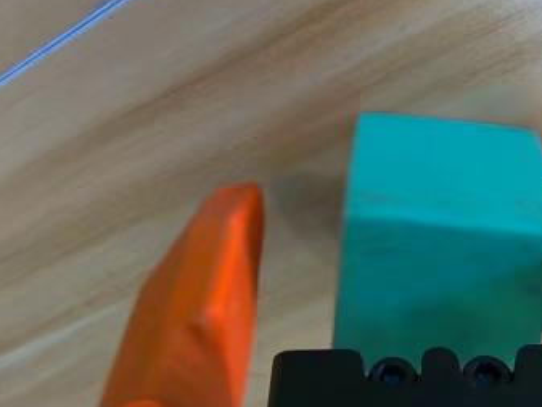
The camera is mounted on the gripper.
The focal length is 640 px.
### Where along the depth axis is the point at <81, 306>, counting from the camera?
193 millimetres

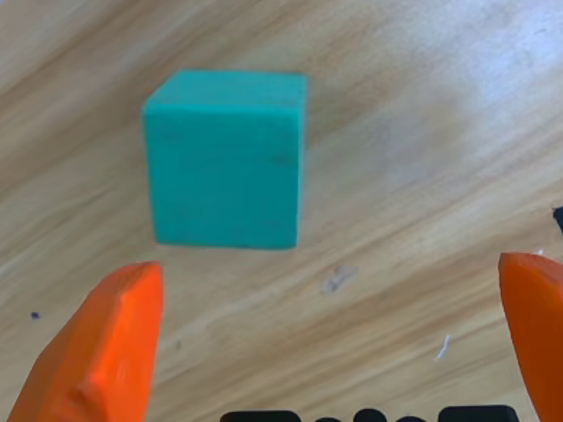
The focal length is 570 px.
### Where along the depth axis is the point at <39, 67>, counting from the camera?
183 millimetres

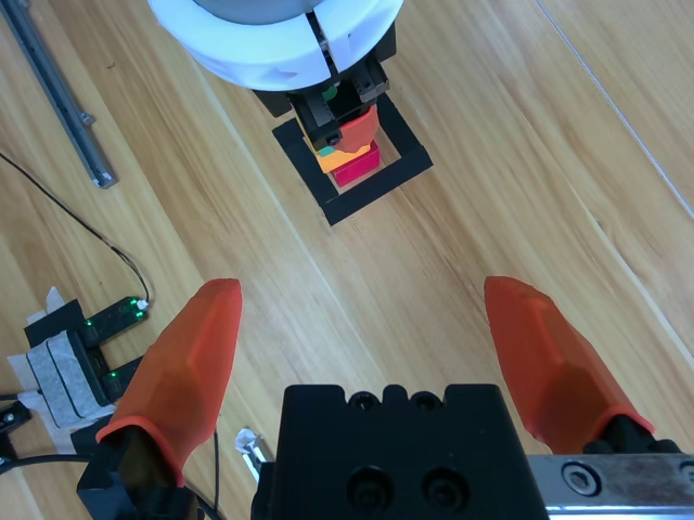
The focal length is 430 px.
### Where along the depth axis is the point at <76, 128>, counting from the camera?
374 millimetres

